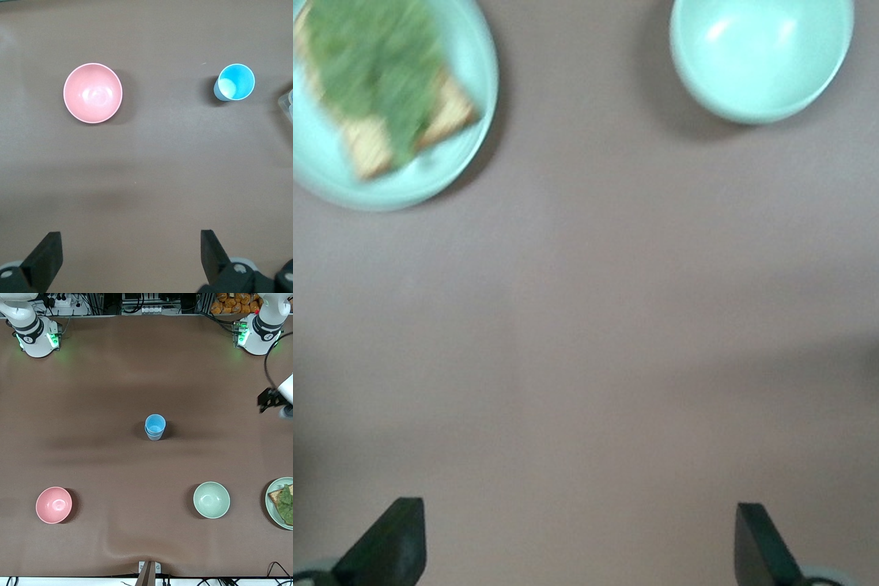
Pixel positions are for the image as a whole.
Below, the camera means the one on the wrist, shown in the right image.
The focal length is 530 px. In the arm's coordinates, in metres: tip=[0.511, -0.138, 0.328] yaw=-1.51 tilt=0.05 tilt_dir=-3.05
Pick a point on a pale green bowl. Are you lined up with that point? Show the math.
Pale green bowl: at (762, 55)
Where the gripper would land: (602, 351)
Error right in the picture: about 0.140 m
Error up in the picture: about 0.253 m
Picture right, in the arm's axes = (cos(yaw), sin(yaw)) = (cos(-1.51), sin(-1.51)) = (0.061, -0.998)
Picture up, in the arm's axes = (-sin(yaw), cos(yaw)) = (0.998, 0.061)
Move = error right * picture right + error up * picture up = 0.140 * (0.061, -0.998) + 0.253 * (0.998, 0.061) = (0.261, -0.124) m
New position = tip + move = (0.511, -0.138) + (0.261, -0.124) = (0.772, -0.262) m
Distance to move = sqrt(0.261^2 + (-0.124)^2) = 0.289 m
Lined up (within 0.02 m)? 0.289 >= 0.02, so no
